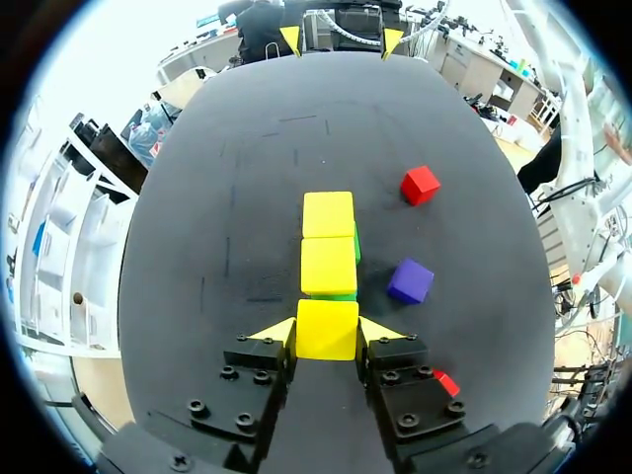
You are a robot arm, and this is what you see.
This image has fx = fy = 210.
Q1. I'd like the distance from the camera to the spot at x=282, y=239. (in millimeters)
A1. about 218 mm

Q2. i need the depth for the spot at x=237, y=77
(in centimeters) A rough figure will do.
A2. about 39 cm

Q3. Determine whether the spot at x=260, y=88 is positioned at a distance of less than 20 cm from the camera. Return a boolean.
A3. false

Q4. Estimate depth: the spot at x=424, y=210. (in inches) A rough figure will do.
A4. about 9 in

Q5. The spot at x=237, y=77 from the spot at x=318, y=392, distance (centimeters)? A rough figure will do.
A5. about 66 cm

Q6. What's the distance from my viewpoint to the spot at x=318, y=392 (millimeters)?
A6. about 161 mm

